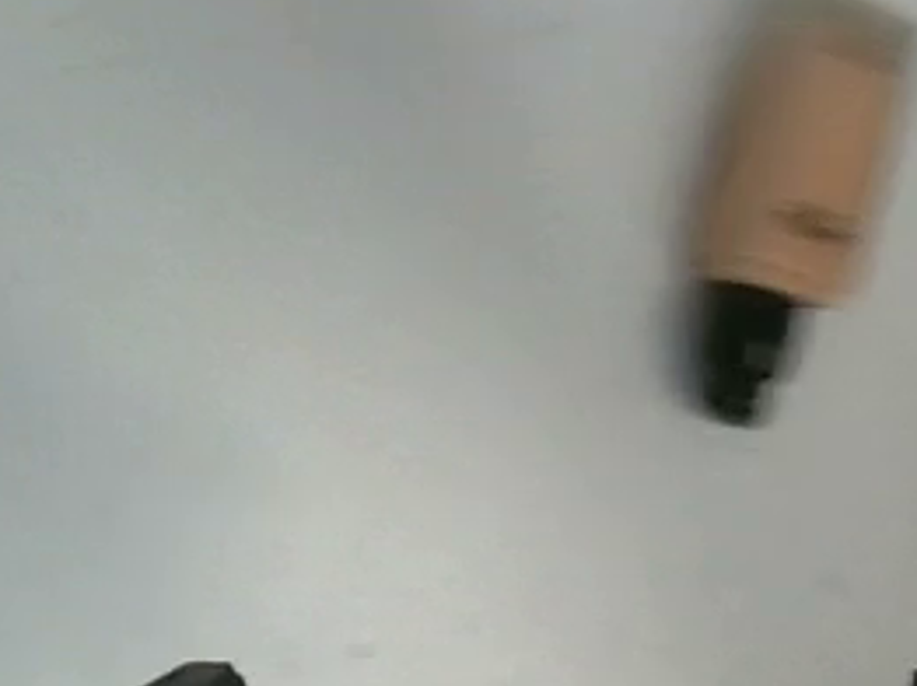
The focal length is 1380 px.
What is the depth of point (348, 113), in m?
0.299
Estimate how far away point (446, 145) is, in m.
0.309
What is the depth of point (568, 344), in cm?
32.9
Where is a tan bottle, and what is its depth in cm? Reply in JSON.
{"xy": [796, 183], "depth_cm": 31.5}
